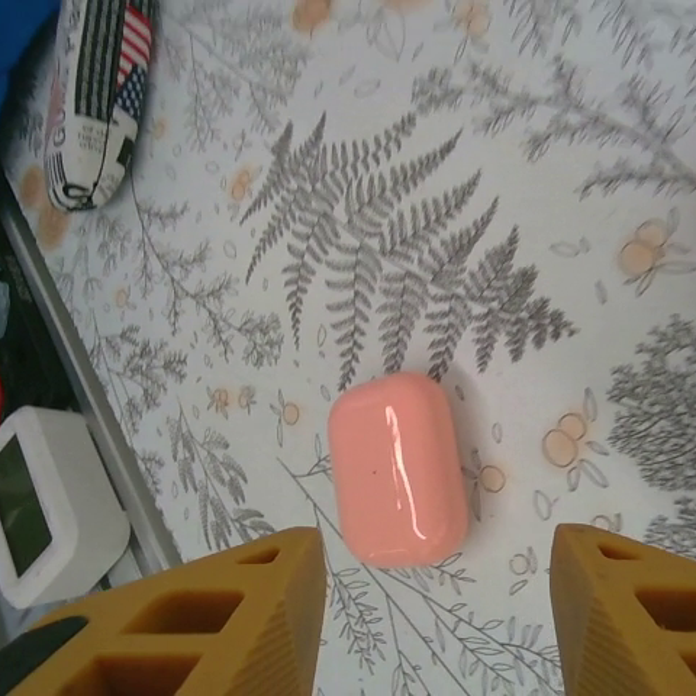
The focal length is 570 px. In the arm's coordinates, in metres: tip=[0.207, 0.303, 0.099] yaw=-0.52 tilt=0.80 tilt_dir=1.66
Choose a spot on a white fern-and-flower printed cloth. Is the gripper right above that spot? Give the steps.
White fern-and-flower printed cloth: pixel (448, 189)
Going straight down, the gripper lands at: (585, 507)
Offset right in the picture ≈ -0.042 m
Offset up in the picture ≈ 0.106 m
Picture right, in the arm's axes = (cos(yaw), sin(yaw)) = (cos(-0.52), sin(-0.52)) = (0.868, -0.497)
Picture up, in the arm's axes = (-sin(yaw), cos(yaw)) = (0.497, 0.868)
Move = offset right × picture right + offset up × picture up = -0.042 × (0.868, -0.497) + 0.106 × (0.497, 0.868) = (0.016, 0.113) m
Goal = tip + move = (0.207, 0.303) + (0.016, 0.113) = (0.223, 0.416) m
Distance to move = √(0.016² + 0.113²) = 0.114 m
Lined up (within 0.02 m)? 0.114 ≥ 0.02, so no
